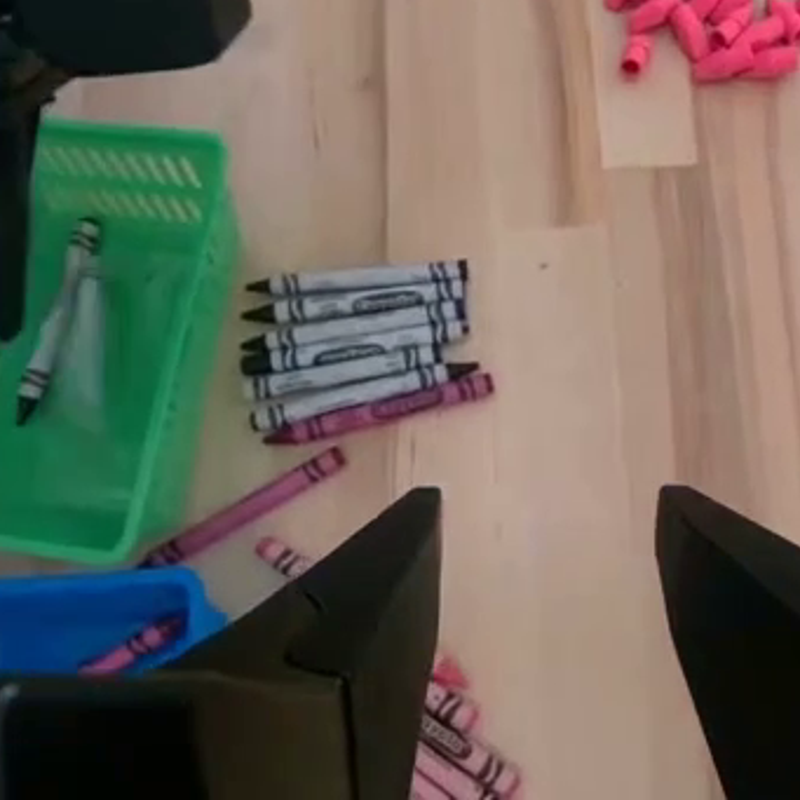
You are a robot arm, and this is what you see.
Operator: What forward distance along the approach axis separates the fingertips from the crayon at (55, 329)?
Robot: around 198 mm
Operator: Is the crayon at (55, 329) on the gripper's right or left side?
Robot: left
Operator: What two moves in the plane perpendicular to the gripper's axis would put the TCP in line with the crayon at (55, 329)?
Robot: left 184 mm and down 32 mm
